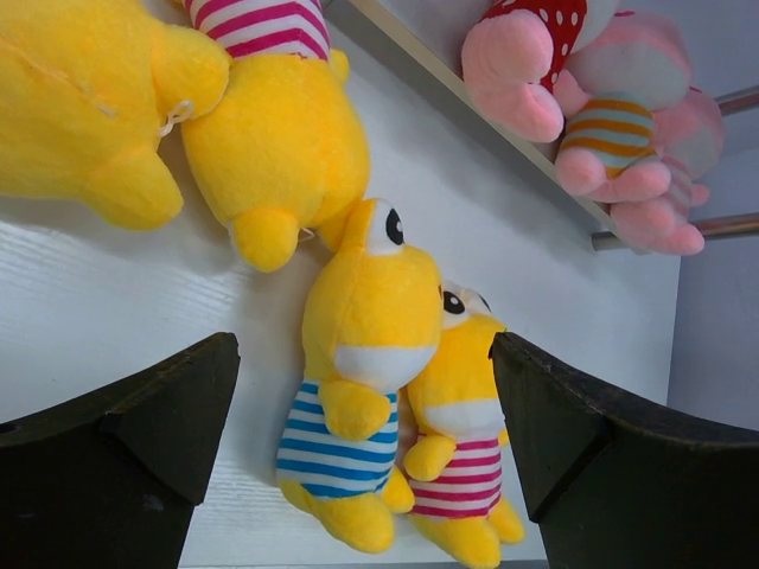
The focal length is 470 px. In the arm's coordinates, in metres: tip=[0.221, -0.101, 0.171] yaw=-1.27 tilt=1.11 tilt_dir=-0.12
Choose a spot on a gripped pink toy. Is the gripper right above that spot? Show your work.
Gripped pink toy: pixel (689, 130)
Going straight down, the gripper lands at: (198, 333)
Error right in the picture ~ 0.408 m
Error up in the picture ~ 0.184 m
Picture right, in the arm's axes = (cos(yaw), sin(yaw)) = (cos(-1.27), sin(-1.27)) = (0.296, -0.955)
Picture up, in the arm's axes = (-sin(yaw), cos(yaw)) = (0.955, 0.296)
Move = error right * picture right + error up * picture up = 0.408 * (0.296, -0.955) + 0.184 * (0.955, 0.296) = (0.296, -0.335) m
New position = tip + move = (0.221, -0.101) + (0.296, -0.335) = (0.517, -0.436) m
Distance to move = sqrt(0.296**2 + (-0.335)**2) = 0.447 m
Lined up (within 0.02 m)? 0.447 >= 0.02, so no
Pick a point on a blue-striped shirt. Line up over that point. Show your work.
Blue-striped shirt: pixel (333, 467)
Going straight down, the gripper lands at: (198, 333)
Error right in the picture ~ 0.058 m
Error up in the picture ~ -0.077 m
Picture right, in the arm's axes = (cos(yaw), sin(yaw)) = (cos(-1.27), sin(-1.27)) = (0.296, -0.955)
Picture up, in the arm's axes = (-sin(yaw), cos(yaw)) = (0.955, 0.296)
Move = error right * picture right + error up * picture up = 0.058 * (0.296, -0.955) + (-0.077) * (0.955, 0.296) = (-0.056, -0.078) m
New position = tip + move = (0.221, -0.101) + (-0.056, -0.078) = (0.165, -0.179) m
Distance to move = sqrt((-0.056)**2 + (-0.078)**2) = 0.096 m
Lined up to begin with (within 0.02 m)? 0.096 >= 0.02, so no
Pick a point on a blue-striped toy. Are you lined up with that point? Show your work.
Blue-striped toy: pixel (372, 319)
Going straight down, the gripper lands at: (198, 333)
Error right in the picture ~ 0.068 m
Error up in the picture ~ 0.008 m
Picture right, in the arm's axes = (cos(yaw), sin(yaw)) = (cos(-1.27), sin(-1.27)) = (0.296, -0.955)
Picture up, in the arm's axes = (-sin(yaw), cos(yaw)) = (0.955, 0.296)
Move = error right * picture right + error up * picture up = 0.068 * (0.296, -0.955) + 0.008 * (0.955, 0.296) = (0.028, -0.063) m
New position = tip + move = (0.221, -0.101) + (0.028, -0.063) = (0.249, -0.164) m
Distance to move = sqrt(0.028**2 + (-0.063)**2) = 0.069 m
Lined up (within 0.02 m)? 0.069 >= 0.02, so no
